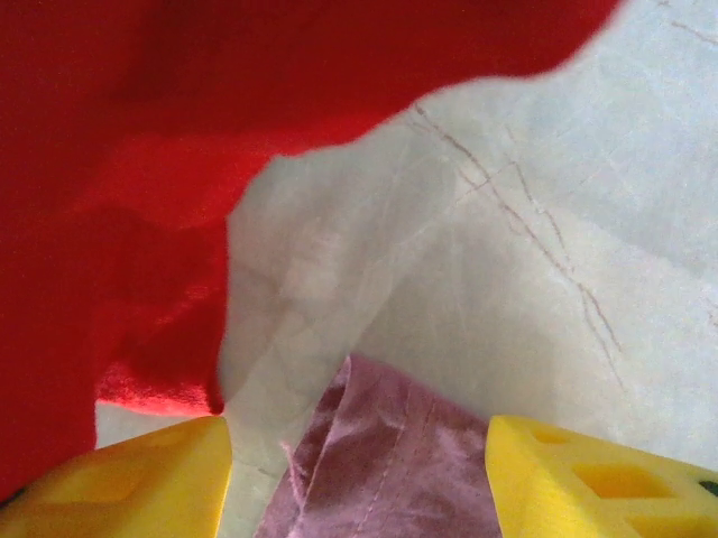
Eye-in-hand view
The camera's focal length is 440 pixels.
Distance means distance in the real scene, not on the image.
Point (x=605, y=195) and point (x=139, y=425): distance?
~0.11 meters
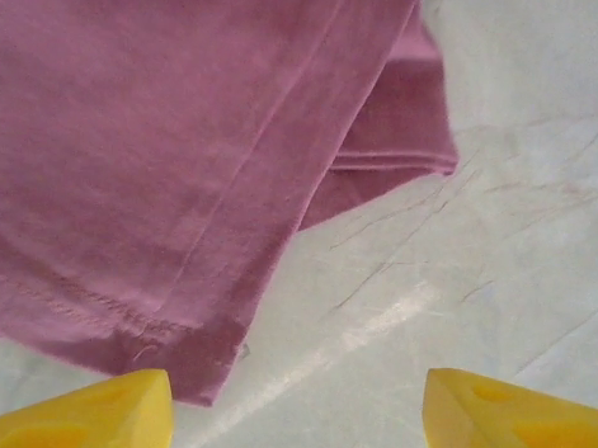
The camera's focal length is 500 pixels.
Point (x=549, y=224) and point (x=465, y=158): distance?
~0.05 meters
